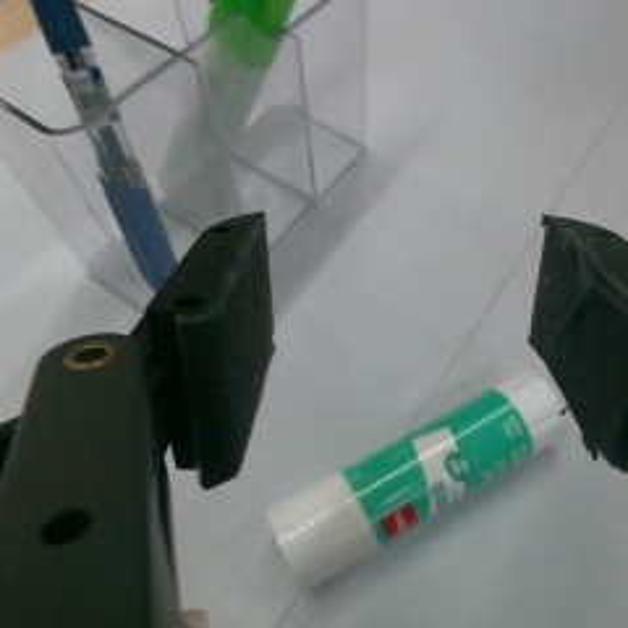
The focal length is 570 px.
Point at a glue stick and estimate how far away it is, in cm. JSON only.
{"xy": [372, 501], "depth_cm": 16.4}
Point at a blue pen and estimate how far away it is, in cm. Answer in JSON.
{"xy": [132, 192], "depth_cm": 15.9}
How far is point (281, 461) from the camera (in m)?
0.193
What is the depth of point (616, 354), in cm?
8.8
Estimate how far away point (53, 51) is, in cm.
16.5
